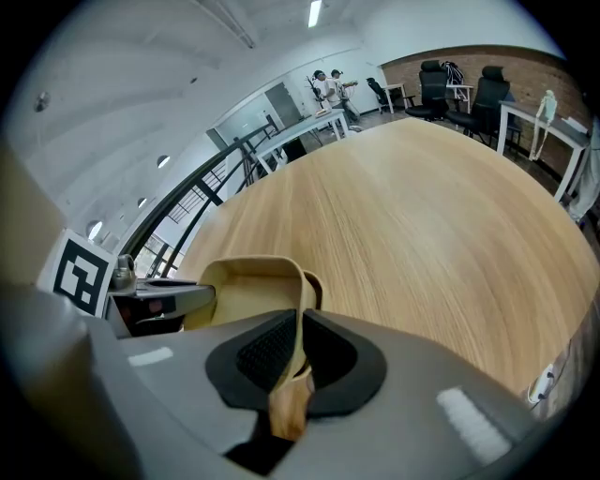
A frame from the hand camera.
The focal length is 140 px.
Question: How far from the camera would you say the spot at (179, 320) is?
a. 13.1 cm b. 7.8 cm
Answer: a

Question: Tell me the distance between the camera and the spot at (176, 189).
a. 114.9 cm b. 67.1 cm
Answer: b

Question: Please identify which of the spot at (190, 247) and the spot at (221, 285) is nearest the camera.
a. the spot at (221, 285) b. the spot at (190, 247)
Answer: a

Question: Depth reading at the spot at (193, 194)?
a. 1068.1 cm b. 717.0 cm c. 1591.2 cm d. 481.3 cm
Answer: d

